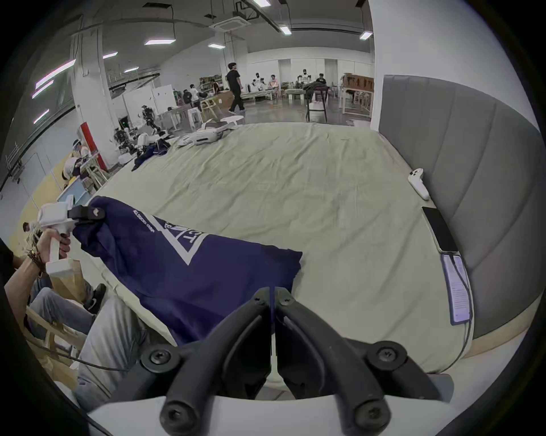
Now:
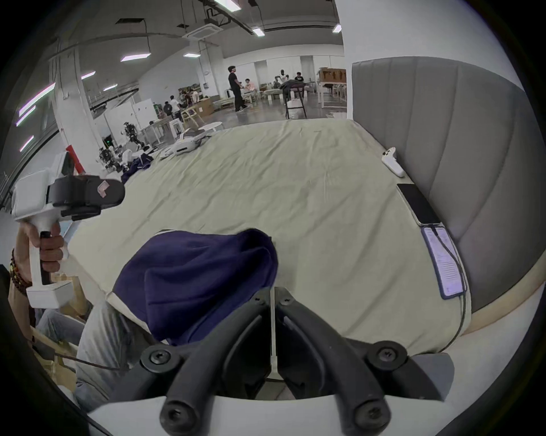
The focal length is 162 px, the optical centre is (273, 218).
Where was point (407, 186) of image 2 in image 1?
[431, 210]
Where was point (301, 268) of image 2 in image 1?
[332, 285]
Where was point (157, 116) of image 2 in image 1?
[176, 102]
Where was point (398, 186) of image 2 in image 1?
[423, 209]
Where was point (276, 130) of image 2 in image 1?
[302, 132]
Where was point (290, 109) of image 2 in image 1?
[311, 111]
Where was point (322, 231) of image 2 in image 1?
[353, 248]
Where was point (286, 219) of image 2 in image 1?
[318, 231]
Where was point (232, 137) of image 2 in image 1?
[256, 134]
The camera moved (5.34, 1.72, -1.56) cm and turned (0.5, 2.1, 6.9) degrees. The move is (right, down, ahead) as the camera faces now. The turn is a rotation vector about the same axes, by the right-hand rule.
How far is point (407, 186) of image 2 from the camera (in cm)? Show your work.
Same point in image 1: (431, 210)
Lens distortion: too large to triangulate
Depth by eye ~ 34.3 cm
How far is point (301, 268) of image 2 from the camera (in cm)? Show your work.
Same point in image 1: (332, 285)
Lens distortion: too large to triangulate
Depth by eye ~ 25.8 cm
